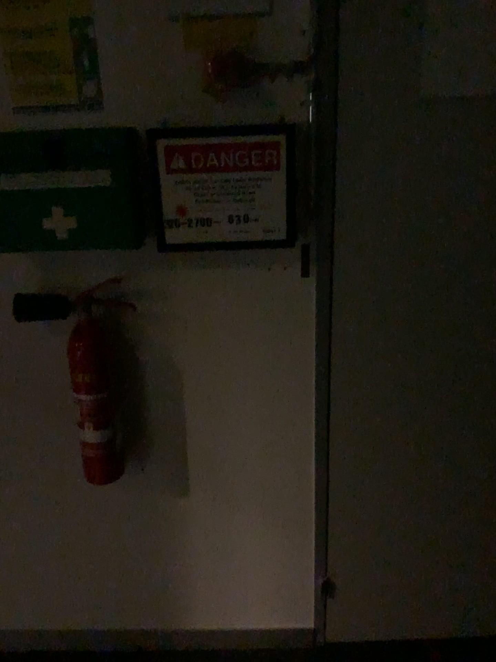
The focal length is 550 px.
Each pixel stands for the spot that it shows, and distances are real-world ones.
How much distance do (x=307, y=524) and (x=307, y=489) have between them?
0.13 metres

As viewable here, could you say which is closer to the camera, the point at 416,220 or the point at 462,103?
the point at 462,103

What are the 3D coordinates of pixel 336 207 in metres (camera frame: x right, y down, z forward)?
(0.20, -0.27, 1.25)

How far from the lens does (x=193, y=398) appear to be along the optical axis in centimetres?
143

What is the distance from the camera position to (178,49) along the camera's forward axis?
3.74ft

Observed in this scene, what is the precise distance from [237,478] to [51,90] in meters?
1.06

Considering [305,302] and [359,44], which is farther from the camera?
[305,302]

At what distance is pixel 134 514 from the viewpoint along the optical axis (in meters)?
1.57

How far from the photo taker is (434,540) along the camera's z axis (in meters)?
1.59

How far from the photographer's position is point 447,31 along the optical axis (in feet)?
3.65

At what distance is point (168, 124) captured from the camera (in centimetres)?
117

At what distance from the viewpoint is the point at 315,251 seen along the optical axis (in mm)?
1266

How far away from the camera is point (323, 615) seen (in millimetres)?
1680

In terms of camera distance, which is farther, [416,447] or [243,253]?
[416,447]

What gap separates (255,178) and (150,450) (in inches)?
30.6

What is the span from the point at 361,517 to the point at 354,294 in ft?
2.18

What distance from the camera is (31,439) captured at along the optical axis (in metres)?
1.48

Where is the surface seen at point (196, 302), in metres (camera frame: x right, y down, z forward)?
(-0.12, -0.05, 1.34)

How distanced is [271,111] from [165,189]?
0.28 m

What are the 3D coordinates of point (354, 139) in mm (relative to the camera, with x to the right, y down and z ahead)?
(232, -399, 1191)

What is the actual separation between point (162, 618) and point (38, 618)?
39cm

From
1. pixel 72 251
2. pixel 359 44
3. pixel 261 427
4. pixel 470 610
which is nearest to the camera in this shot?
pixel 359 44

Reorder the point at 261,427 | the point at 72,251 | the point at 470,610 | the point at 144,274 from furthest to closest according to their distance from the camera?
the point at 470,610
the point at 261,427
the point at 144,274
the point at 72,251
